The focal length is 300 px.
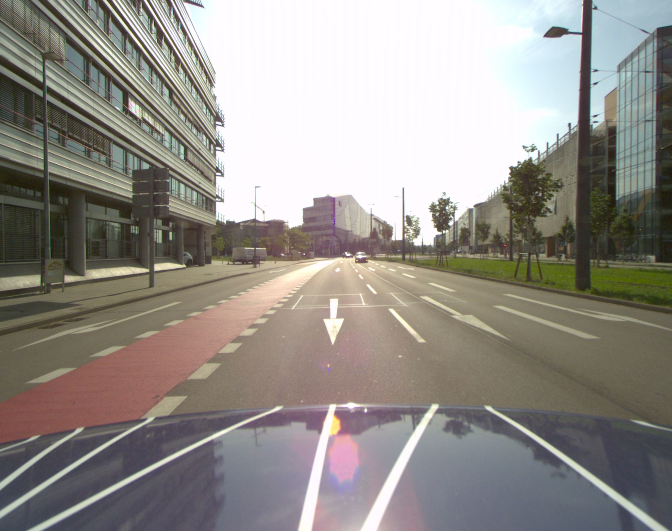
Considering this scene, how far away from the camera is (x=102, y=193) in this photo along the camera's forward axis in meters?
14.6

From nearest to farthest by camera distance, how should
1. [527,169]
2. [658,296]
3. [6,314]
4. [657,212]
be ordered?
1. [6,314]
2. [658,296]
3. [527,169]
4. [657,212]

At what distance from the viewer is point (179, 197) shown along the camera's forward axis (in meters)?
24.0

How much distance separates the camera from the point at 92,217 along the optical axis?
15368 millimetres

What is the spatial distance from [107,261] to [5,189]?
6.09 meters

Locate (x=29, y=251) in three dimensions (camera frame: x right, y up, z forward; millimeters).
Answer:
(-12374, 583, 12068)

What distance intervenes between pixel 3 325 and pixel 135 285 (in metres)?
7.67

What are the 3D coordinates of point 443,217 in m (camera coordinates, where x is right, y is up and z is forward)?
(8.62, 3.85, 24.26)

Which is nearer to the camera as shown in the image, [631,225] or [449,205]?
[449,205]

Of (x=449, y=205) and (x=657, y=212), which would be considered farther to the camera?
(x=657, y=212)

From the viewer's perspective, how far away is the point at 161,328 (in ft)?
23.5

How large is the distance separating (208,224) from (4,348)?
2722 cm

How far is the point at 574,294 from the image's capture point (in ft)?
32.9

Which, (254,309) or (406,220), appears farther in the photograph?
(406,220)

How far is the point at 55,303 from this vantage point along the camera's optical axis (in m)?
9.81

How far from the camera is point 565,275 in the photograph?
19.1 m

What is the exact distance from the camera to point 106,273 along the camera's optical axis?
1581 centimetres

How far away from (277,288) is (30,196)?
1057 cm

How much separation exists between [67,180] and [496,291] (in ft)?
57.9

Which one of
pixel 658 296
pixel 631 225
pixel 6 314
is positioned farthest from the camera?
pixel 631 225

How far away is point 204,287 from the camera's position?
15.5 metres

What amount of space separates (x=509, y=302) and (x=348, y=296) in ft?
17.1

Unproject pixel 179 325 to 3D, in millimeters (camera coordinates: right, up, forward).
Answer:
(-3822, -1441, 7423)
